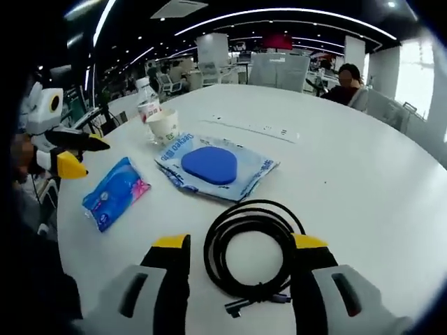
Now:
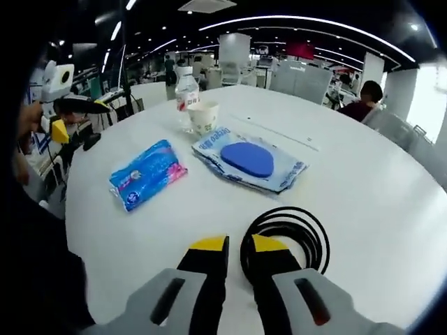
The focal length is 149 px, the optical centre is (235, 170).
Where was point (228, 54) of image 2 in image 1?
[207, 54]
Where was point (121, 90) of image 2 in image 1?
[97, 109]
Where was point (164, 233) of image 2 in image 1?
[130, 251]
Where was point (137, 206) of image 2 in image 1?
[108, 226]
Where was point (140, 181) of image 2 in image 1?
[108, 202]
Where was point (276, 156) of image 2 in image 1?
[240, 158]
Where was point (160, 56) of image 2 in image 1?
[140, 66]
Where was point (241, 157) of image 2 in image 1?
[201, 164]
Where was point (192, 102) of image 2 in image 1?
[153, 113]
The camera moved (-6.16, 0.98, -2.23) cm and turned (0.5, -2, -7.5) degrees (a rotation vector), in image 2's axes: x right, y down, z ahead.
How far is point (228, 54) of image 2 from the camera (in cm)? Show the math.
Match in image 1: (207, 54)
Lens distortion: too large to triangulate
Depth ≈ 345.3 cm
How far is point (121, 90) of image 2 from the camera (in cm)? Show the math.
Match in image 1: (97, 109)
Lens distortion: too large to triangulate
Depth ≈ 52.1 cm
